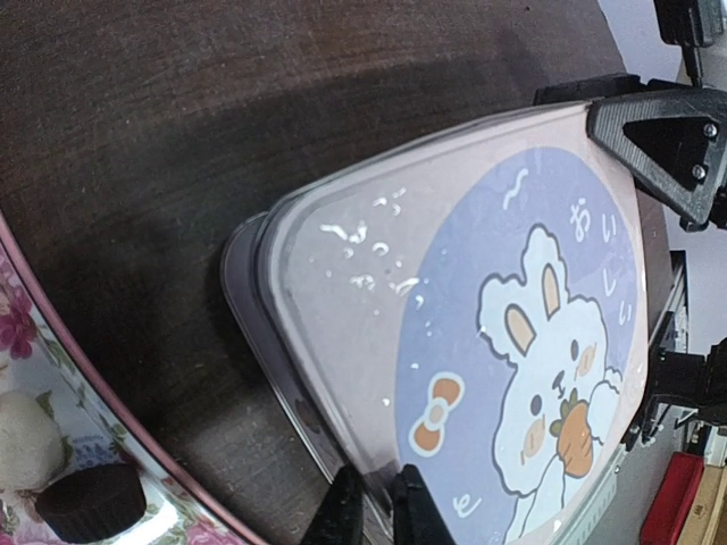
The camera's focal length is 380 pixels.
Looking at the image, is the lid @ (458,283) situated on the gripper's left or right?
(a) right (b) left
a
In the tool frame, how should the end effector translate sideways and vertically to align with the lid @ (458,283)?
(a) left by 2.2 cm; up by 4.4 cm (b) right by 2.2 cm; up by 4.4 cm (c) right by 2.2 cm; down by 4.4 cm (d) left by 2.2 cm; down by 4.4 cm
b
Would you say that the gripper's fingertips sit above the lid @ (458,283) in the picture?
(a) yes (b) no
b
